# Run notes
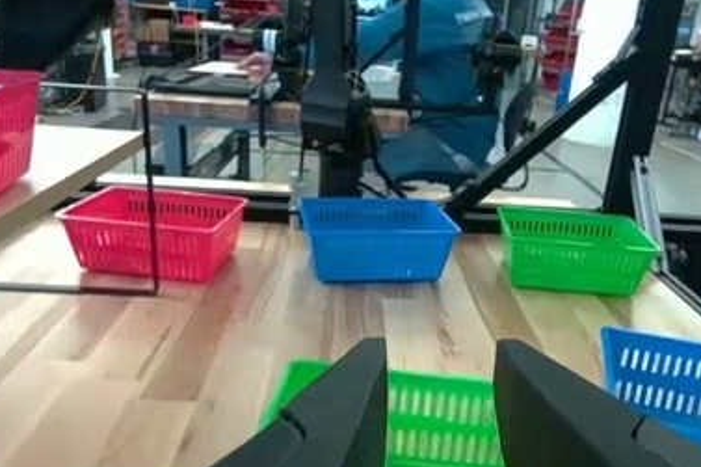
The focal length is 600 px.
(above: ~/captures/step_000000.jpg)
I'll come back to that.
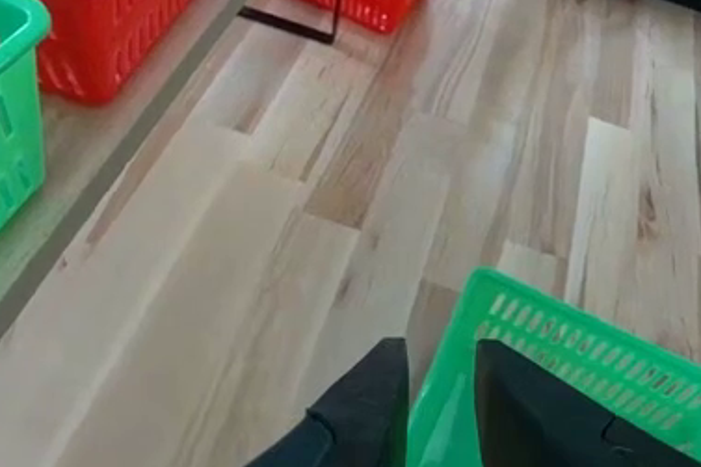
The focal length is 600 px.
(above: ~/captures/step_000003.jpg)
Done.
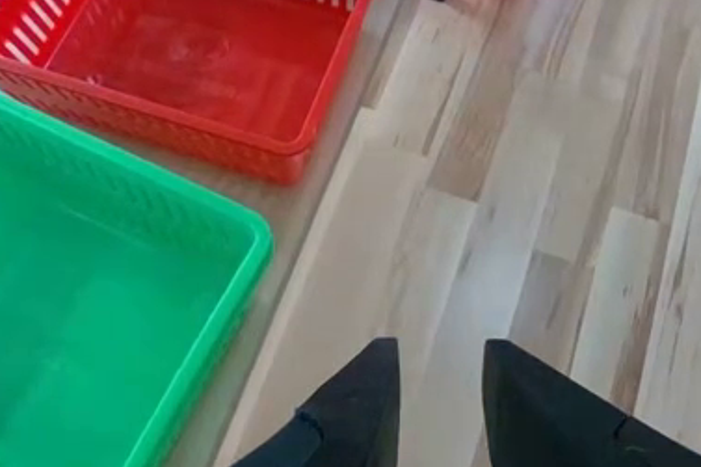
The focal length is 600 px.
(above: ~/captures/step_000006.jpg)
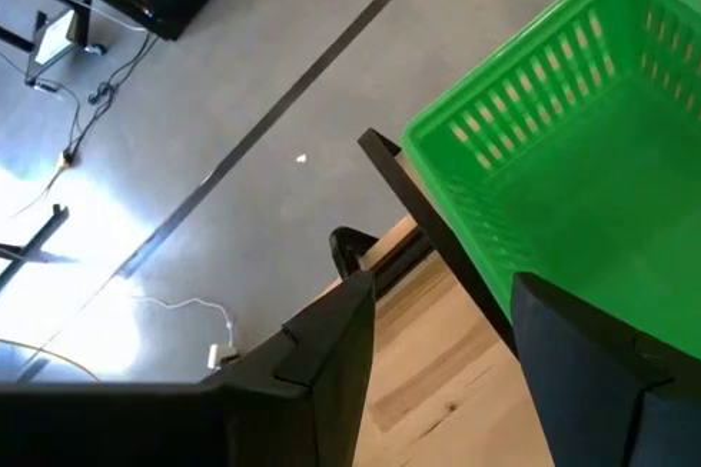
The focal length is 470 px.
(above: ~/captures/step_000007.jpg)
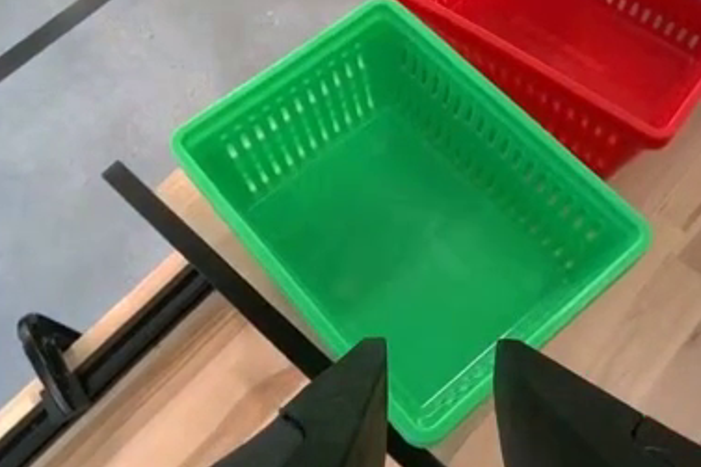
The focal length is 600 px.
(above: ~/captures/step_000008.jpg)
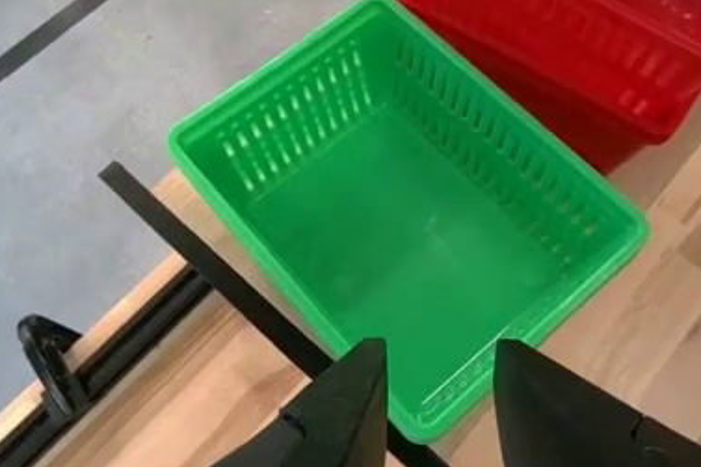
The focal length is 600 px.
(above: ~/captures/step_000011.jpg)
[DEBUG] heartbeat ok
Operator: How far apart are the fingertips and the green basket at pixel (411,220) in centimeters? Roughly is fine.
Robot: approx. 18 cm
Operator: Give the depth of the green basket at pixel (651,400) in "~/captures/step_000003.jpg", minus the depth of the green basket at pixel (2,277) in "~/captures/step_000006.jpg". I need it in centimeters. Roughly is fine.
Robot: 10 cm
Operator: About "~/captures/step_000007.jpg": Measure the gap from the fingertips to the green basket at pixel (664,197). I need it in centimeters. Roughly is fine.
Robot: approx. 13 cm
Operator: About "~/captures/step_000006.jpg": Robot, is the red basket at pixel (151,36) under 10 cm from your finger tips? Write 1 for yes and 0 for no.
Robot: 0
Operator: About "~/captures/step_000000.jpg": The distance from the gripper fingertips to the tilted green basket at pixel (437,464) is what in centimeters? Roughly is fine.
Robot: approx. 28 cm
